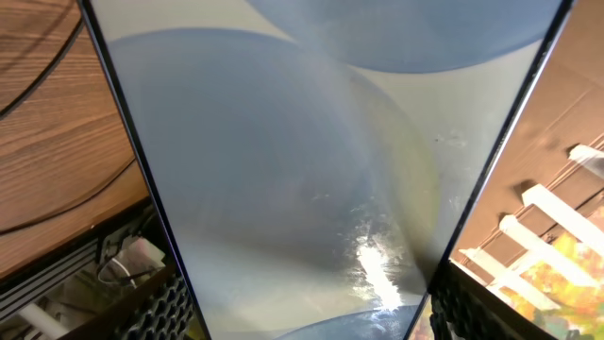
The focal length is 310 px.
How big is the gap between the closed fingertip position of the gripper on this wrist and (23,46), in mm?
294

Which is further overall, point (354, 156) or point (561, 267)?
point (561, 267)

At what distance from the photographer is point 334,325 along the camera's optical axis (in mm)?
109

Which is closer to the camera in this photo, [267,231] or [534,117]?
[267,231]

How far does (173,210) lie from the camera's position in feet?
0.25

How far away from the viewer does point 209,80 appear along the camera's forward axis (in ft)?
0.20

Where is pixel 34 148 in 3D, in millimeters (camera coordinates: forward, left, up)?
(299, 264, 21)

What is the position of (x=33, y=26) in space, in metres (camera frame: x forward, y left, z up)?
(0.238, 0.211, 0.112)

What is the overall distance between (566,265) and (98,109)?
3.840 ft

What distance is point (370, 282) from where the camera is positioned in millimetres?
94

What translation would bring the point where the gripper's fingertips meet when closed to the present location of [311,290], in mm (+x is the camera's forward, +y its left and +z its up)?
(0, -4, -4)

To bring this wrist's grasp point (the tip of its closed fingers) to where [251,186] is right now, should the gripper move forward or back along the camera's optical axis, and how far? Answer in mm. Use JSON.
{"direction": "back", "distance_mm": 22}

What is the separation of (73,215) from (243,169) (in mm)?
445

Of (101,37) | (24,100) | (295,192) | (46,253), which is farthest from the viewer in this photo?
(46,253)

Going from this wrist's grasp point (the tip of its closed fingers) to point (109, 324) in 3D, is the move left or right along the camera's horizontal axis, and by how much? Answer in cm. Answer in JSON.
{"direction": "left", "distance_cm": 3.6}

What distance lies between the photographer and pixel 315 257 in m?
0.09

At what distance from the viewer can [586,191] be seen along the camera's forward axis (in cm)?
78.6

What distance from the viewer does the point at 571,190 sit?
799 mm

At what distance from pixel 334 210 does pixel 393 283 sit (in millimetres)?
35

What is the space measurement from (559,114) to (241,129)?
3.102 ft

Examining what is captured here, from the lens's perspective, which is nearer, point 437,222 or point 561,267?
point 437,222

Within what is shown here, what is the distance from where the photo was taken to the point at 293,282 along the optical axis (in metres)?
0.09

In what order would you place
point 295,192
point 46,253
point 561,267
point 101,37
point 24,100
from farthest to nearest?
point 561,267
point 46,253
point 24,100
point 295,192
point 101,37

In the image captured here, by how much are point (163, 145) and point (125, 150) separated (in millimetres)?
412

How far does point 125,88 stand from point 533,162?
3.253 feet

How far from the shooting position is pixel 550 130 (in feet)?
2.52

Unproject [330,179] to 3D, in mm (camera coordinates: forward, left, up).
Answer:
(73, -7, -2)
